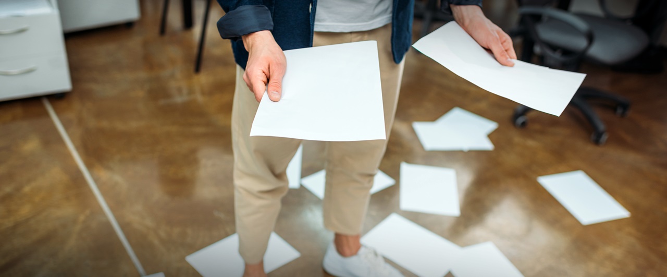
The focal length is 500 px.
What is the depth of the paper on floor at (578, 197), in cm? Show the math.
Edges: (537, 177), (630, 216)
True size ~ 38.2 cm
Size in the image = sqrt((630 - 537)**2 + (216 - 177)**2) = 101 px
Depth = focal length * true size / size in the image = 500 * 38.2 / 101 = 189.1 cm
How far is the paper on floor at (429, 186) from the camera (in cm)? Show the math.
Edges: (399, 189), (458, 189)
True size ~ 22.1 cm
Size in the image = 458 - 399 = 59 px
Depth = focal length * true size / size in the image = 500 * 22.1 / 59 = 187.3 cm
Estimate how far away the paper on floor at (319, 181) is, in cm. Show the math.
Edges: (301, 185), (391, 177)
True size ~ 33.6 cm
Size in the image = sqrt((391 - 301)**2 + (185 - 177)**2) = 90 px
Depth = focal length * true size / size in the image = 500 * 33.6 / 90 = 186.7 cm
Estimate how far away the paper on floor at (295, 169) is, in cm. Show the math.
Edges: (300, 144), (297, 188)
True size ~ 16.7 cm
Size in the image = sqrt((300 - 297)**2 + (188 - 144)**2) = 44 px
Depth = focal length * true size / size in the image = 500 * 16.7 / 44 = 189.8 cm
